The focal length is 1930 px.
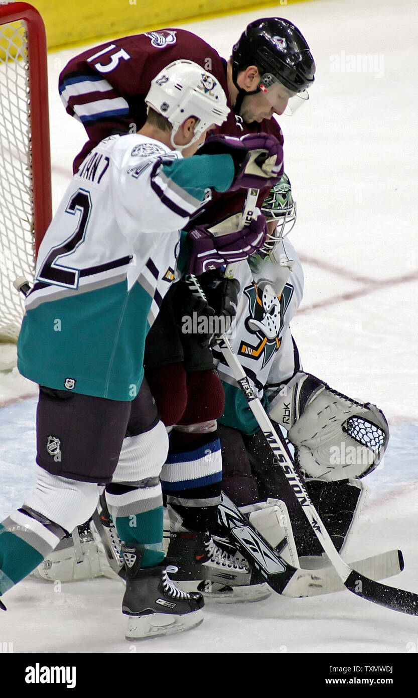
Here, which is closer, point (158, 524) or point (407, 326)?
point (158, 524)

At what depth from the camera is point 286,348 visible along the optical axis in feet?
16.3

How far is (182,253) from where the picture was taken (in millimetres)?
4160

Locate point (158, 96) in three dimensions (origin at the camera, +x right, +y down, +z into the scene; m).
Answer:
(-0.09, -0.47, 3.55)

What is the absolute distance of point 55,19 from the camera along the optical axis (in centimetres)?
1325

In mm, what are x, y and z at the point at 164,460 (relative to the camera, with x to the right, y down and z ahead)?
(-92, 232, 4023)

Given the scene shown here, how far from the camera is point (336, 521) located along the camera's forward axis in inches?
190

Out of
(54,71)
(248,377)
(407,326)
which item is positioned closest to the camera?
(248,377)

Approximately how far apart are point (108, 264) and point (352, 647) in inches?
34.3

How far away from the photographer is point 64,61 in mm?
12906

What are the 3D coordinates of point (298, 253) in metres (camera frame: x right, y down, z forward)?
(0.41, -0.43, 8.73)

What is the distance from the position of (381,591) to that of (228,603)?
1.32ft

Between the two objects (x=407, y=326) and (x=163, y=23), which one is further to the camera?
(x=163, y=23)

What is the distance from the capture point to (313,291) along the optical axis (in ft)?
26.8

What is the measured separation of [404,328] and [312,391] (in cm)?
272

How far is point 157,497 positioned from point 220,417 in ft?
2.49

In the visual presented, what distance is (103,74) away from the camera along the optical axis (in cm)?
466

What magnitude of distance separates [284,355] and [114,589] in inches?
32.1

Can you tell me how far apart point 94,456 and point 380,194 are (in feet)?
21.1

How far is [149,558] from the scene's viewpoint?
4.05 meters

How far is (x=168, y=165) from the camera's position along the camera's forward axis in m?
3.27

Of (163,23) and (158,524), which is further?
(163,23)

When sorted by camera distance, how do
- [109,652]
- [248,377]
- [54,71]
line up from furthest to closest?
[54,71], [248,377], [109,652]
